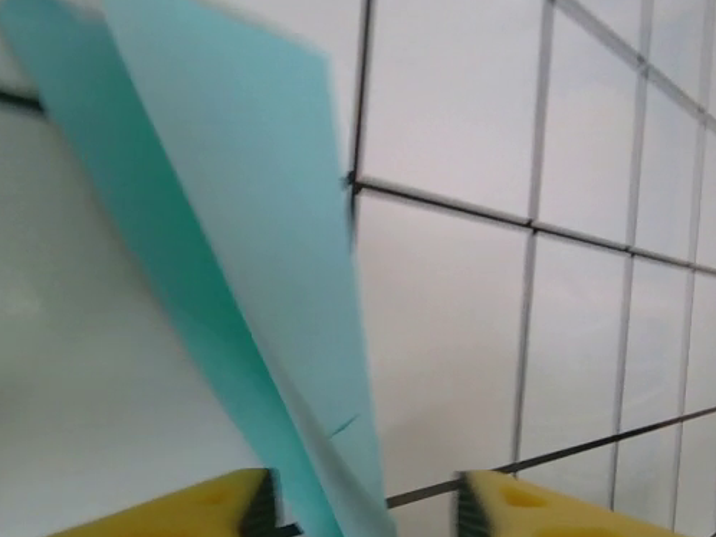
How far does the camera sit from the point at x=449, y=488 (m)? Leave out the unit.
0.204
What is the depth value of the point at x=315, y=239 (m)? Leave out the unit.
0.159
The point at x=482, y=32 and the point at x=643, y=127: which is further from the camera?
point at x=643, y=127
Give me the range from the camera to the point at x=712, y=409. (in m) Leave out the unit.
0.415
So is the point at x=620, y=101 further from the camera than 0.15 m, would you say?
yes
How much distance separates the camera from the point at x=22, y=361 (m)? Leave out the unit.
0.111
